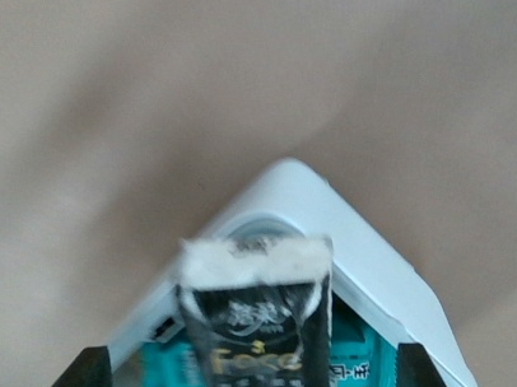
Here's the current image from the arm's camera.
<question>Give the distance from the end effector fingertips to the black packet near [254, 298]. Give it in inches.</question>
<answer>0.8</answer>
